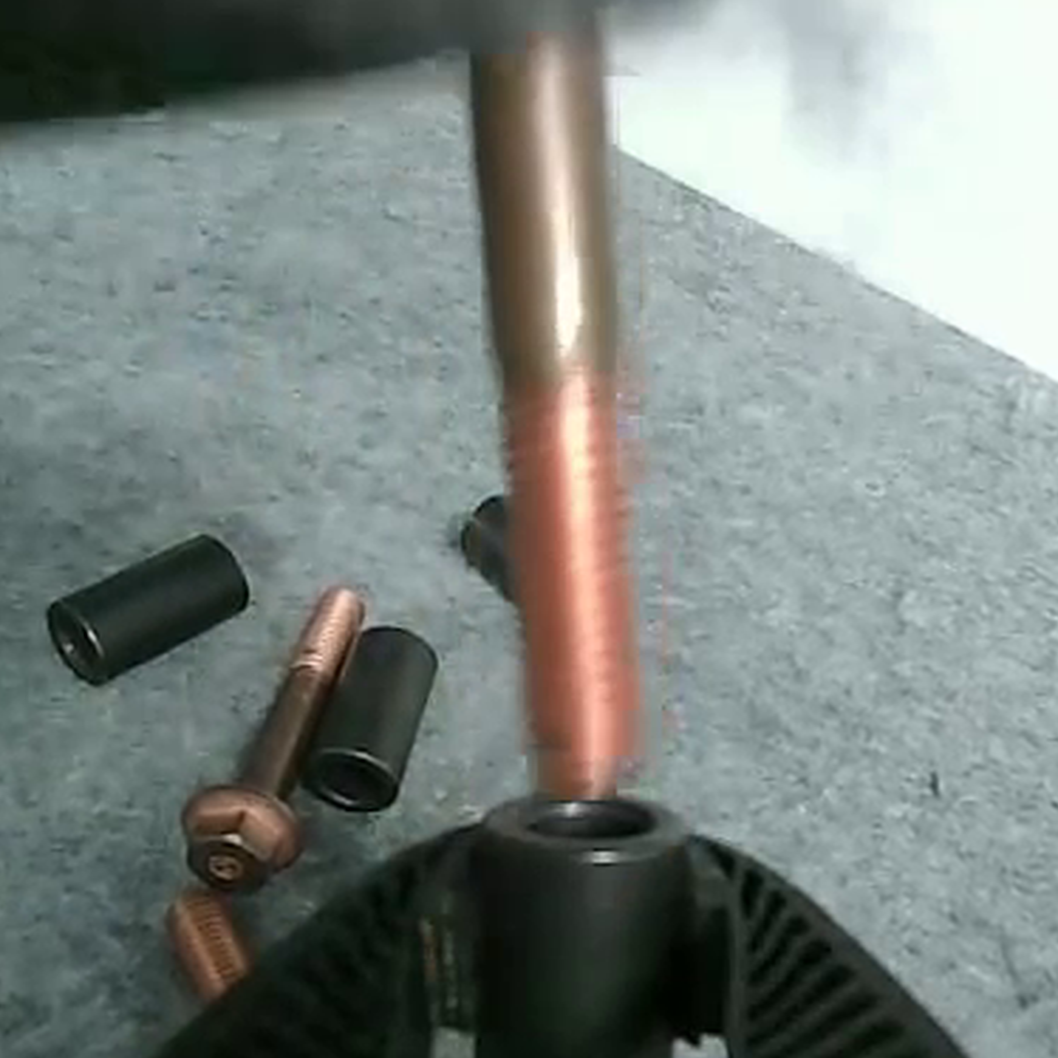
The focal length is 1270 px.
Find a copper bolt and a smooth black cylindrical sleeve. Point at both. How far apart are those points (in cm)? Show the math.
Copper bolt: at (538, 94), depth ~ 8.2 cm
Smooth black cylindrical sleeve: at (123, 620), depth ~ 24.1 cm
Difference in the image plane ~ 9.8 cm
Depth difference = 24.1 - 8.2 = 15.9 cm
Distance = sqrt(difference in the image plane**2 + depth difference**2) = sqrt(9.8**2 + 15.9**2) = 18.7 cm
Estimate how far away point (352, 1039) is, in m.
0.092
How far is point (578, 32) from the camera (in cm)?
8.3
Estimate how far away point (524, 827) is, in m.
0.120
